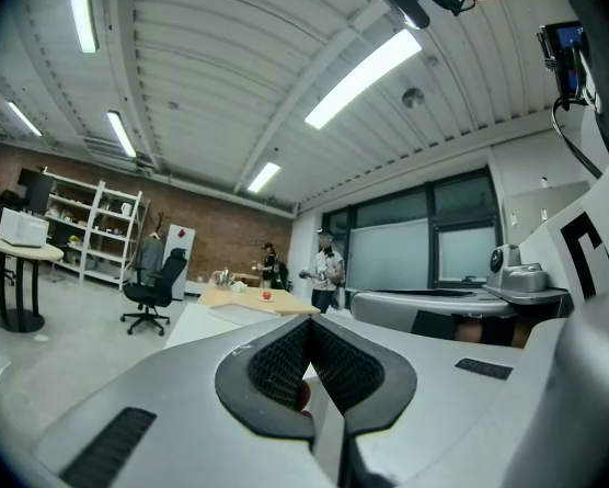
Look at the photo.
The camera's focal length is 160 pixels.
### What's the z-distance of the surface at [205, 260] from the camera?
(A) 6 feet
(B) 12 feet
B

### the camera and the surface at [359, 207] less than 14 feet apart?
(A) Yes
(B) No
A

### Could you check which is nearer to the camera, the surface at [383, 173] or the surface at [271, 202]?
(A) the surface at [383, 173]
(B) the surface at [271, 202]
A

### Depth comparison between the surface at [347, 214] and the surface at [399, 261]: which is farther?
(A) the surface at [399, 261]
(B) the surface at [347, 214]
B

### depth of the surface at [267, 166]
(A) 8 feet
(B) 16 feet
A

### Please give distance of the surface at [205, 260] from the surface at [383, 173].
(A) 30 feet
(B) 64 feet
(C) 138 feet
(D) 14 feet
D

